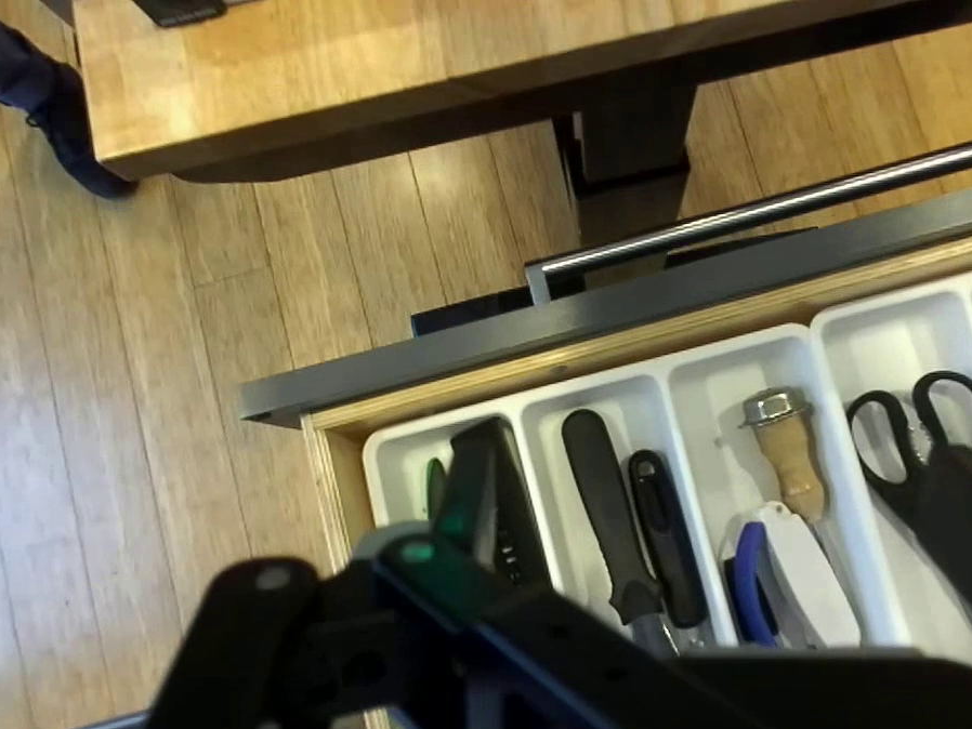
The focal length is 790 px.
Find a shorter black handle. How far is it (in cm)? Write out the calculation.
Position in the image: (648, 472)
Endpoints: (641, 450), (692, 627)
Span in the image = sqrt((692 - 641)^2 + (627 - 450)^2) = 184 px
True span: about 11.2 cm
Depth = focal length * true span / span in the image = 790 * 11.2 / 184 = 48.1 cm
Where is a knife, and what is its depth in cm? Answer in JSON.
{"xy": [590, 452], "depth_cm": 50.6}
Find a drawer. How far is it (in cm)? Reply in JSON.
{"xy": [903, 304], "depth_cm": 48.2}
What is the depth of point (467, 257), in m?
1.350
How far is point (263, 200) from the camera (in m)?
1.402
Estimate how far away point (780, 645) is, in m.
0.491
